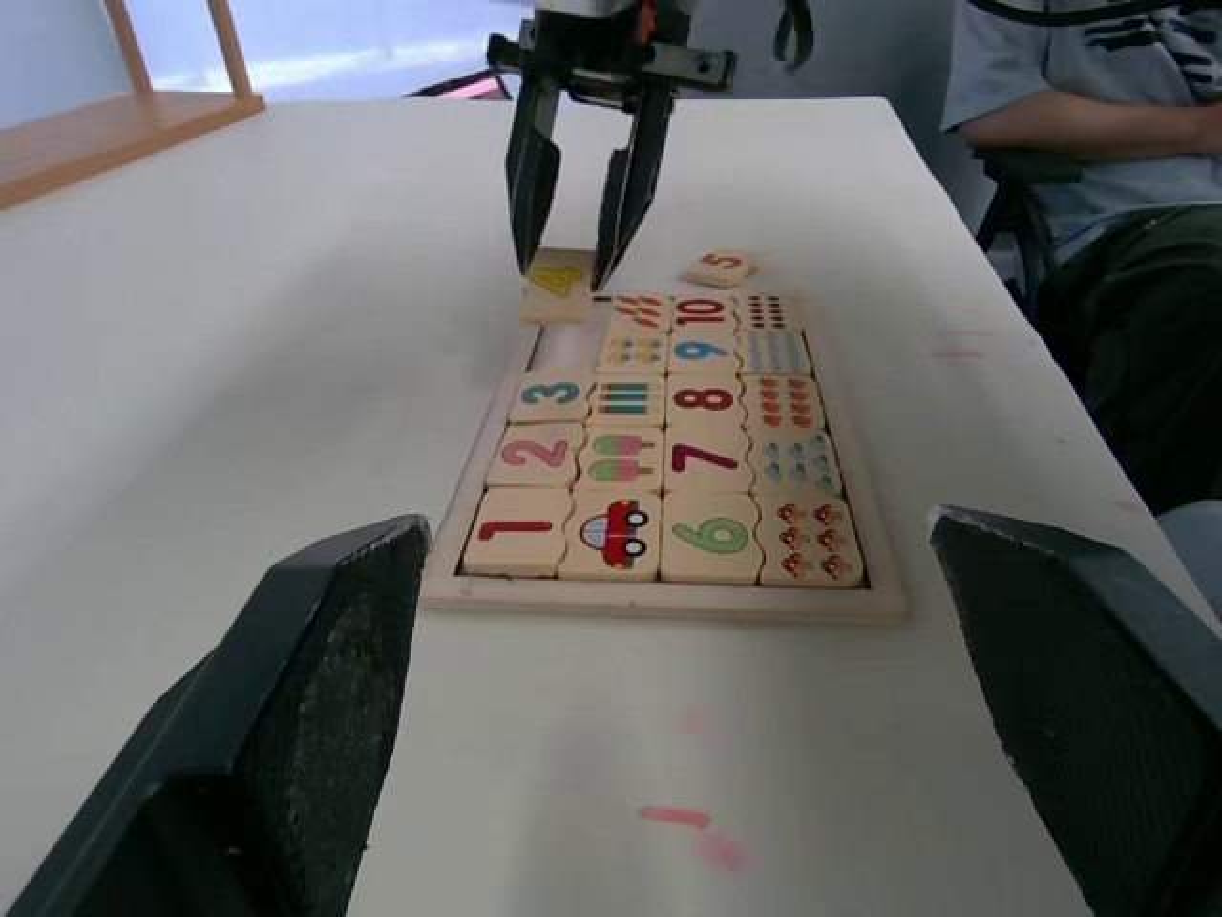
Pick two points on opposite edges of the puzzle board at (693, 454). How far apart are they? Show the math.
Actual size ≈ 12.9 cm
Edges: (474, 448), (860, 459)
Size in the image = √((860 - 474)² + (459 - 448)²) = 386 px
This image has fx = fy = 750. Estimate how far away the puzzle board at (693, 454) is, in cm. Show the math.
Distance = focal length × actual size / size in the image = 750 × 12.9 / 386 = 25.1 cm
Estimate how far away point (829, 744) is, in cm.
16.7
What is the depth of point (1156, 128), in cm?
100.2
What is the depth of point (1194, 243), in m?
0.836
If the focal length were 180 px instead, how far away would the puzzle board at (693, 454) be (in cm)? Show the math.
Distance = focal length × actual size / size in the image = 180 × 12.9 / 386 = 6.0 cm
